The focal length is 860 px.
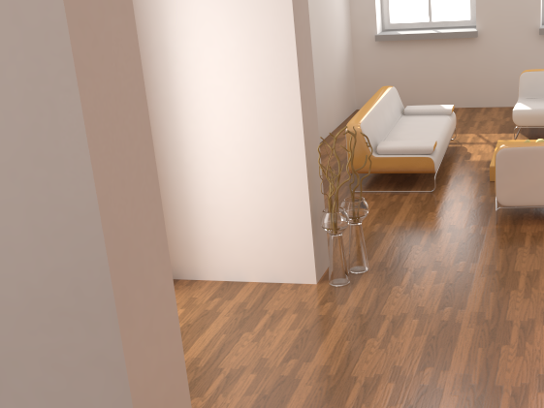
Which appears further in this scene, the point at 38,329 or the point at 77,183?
the point at 38,329

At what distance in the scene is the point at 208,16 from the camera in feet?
18.7

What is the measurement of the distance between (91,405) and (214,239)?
267 centimetres

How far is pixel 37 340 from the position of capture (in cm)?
361

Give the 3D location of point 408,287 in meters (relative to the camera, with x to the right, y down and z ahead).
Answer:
(0.94, 0.57, 5.85)

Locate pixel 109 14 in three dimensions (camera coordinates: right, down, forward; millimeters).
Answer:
(-620, -727, 3378)

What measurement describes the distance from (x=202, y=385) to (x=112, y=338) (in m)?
1.46

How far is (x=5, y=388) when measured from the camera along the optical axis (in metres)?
3.75

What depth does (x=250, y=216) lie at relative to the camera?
19.9 ft

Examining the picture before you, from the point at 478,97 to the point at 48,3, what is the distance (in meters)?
8.81

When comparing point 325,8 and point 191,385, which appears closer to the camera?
point 191,385

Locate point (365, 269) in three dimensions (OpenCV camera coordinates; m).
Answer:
(0.67, 0.48, 6.18)

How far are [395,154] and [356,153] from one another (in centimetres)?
36

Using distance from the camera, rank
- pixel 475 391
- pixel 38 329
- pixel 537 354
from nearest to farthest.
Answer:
1. pixel 38 329
2. pixel 475 391
3. pixel 537 354

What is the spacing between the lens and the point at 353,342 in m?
5.15

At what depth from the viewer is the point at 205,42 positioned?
227 inches

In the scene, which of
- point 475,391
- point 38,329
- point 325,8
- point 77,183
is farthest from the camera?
point 325,8

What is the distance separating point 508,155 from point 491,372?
97.4 inches

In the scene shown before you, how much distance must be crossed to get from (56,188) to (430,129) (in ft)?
19.4

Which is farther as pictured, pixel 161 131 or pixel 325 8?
pixel 325 8

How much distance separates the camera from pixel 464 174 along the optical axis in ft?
27.2

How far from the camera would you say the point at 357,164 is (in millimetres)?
7975

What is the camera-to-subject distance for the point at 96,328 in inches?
138
